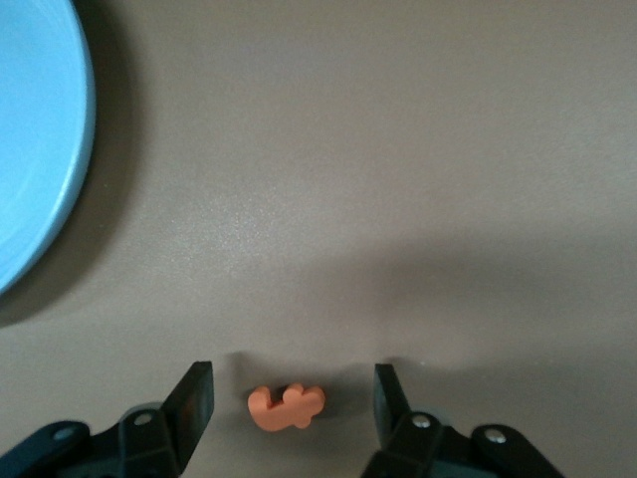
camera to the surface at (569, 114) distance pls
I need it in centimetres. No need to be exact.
16 centimeters
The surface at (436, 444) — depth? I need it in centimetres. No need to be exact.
10 centimeters
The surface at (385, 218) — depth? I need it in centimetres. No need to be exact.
16 centimeters
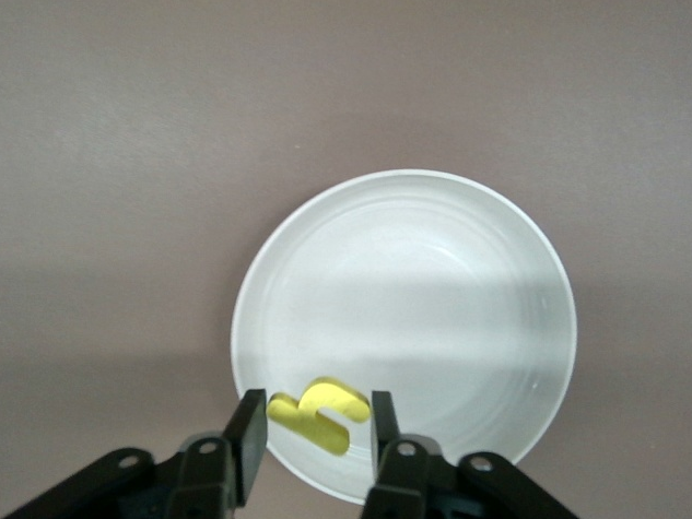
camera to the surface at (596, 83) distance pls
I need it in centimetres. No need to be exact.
26 centimeters
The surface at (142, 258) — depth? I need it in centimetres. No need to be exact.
25 centimeters
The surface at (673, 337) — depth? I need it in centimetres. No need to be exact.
28 centimeters
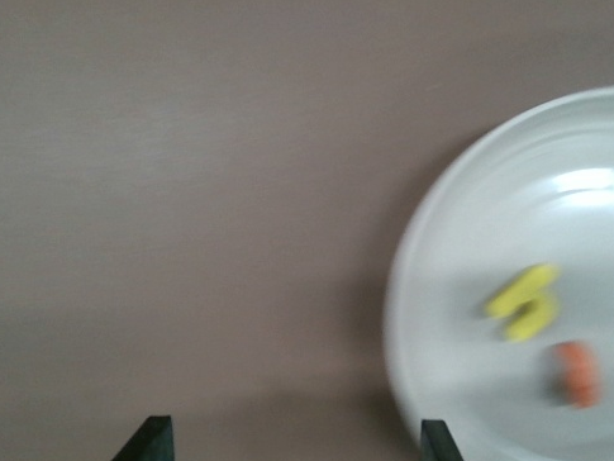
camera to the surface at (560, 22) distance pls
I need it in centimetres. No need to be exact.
23 centimeters
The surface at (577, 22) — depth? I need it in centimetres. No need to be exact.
23 centimeters
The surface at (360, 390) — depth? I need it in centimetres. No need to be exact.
24 centimeters
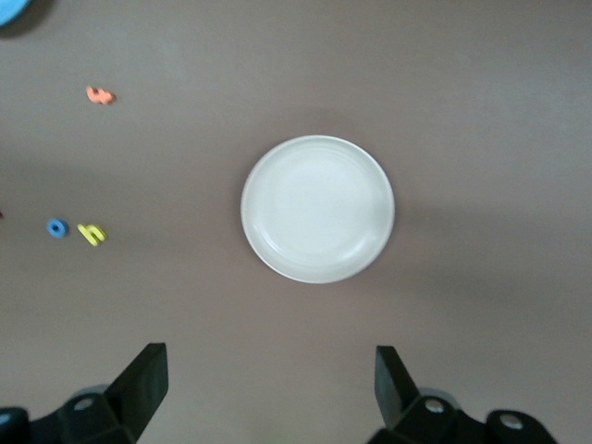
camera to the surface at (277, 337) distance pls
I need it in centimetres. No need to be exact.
55 centimeters
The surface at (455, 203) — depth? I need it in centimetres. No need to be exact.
48 centimeters
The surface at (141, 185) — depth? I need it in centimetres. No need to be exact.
50 centimeters
